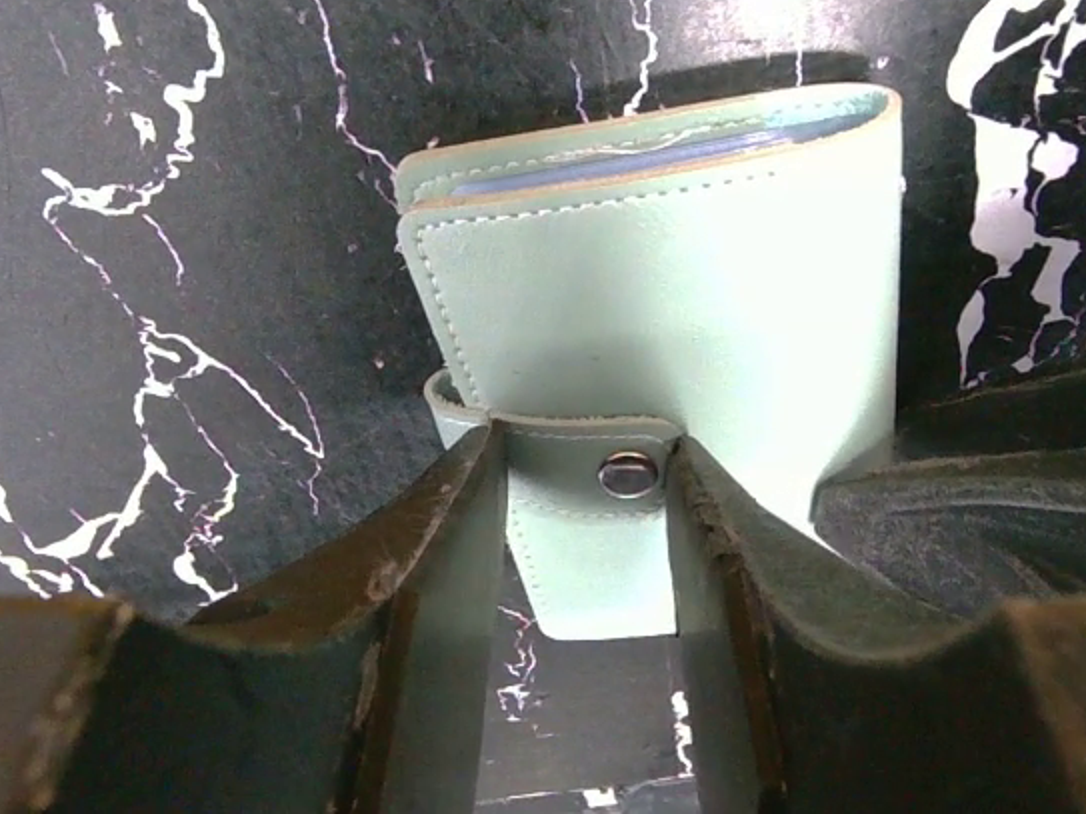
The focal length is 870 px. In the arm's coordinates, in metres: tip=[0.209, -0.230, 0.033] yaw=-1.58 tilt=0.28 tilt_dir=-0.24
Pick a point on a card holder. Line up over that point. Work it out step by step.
Card holder: pixel (657, 253)
Where the gripper would land: (582, 445)
Offset right in the image ≈ 0.012 m
Offset up in the image ≈ 0.036 m
Image right, in the arm's axes = (cos(yaw), sin(yaw)) = (cos(-1.58), sin(-1.58)) = (-0.009, -1.000)
Image up, in the arm's axes = (-sin(yaw), cos(yaw)) = (1.000, -0.009)
Move = offset right × image right + offset up × image up = 0.012 × (-0.009, -1.000) + 0.036 × (1.000, -0.009) = (0.036, -0.012) m
New position = tip + move = (0.209, -0.230) + (0.036, -0.012) = (0.245, -0.242) m
Distance to move = √(0.036² + (-0.012)²) = 0.038 m
Lined up to begin with (within 0.02 m)? 0.038 ≥ 0.02, so no
